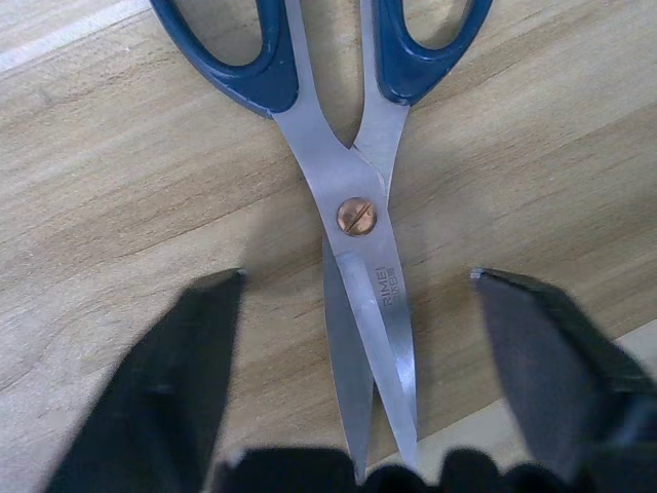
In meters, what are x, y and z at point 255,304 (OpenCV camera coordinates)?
(-0.020, 0.016, 0.112)

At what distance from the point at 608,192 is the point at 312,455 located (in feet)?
0.367

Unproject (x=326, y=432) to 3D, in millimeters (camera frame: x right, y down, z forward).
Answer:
(0, 54, 117)

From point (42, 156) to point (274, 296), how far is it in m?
0.071

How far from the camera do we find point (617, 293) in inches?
4.64

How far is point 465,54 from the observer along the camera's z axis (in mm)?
110

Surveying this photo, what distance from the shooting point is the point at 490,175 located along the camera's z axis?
4.45 inches

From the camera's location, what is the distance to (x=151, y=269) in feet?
0.361

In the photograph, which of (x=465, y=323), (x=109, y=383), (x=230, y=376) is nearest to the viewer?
(x=109, y=383)

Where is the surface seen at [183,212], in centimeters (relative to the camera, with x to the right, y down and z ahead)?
(-3.9, -1.0, 10.9)

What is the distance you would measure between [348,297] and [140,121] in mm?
72

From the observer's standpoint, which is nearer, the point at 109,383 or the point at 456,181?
the point at 109,383

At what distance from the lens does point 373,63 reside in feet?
0.342

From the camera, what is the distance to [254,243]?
11.1 centimetres

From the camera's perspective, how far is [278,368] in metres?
0.115

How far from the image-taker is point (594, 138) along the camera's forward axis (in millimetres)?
114

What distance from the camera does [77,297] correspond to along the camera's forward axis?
110 millimetres

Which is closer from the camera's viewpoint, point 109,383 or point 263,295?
point 109,383

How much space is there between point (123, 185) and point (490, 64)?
10.5 centimetres

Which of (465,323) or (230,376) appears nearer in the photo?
(230,376)

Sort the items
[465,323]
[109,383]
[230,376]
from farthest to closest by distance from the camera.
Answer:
[465,323] > [230,376] > [109,383]
